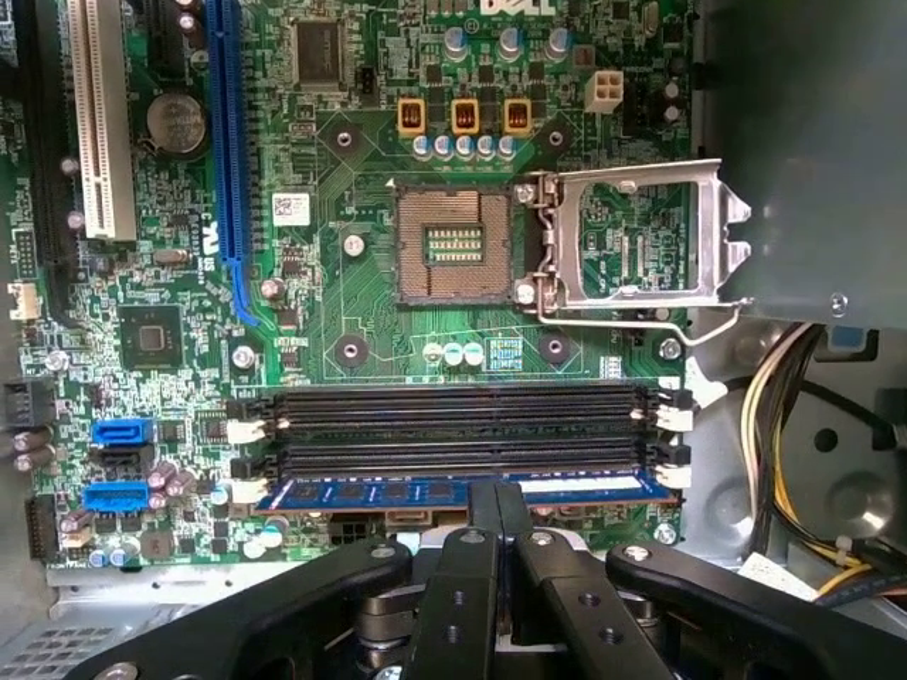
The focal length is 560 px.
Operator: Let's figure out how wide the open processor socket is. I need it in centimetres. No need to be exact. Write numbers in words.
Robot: Four centimetres.
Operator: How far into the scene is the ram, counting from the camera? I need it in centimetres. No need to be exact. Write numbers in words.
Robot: Nineteen centimetres.
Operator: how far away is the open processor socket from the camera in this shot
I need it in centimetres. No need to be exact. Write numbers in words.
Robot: Twenty centimetres.
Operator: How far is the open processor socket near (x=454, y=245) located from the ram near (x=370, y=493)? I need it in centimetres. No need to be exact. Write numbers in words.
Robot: Nine centimetres.
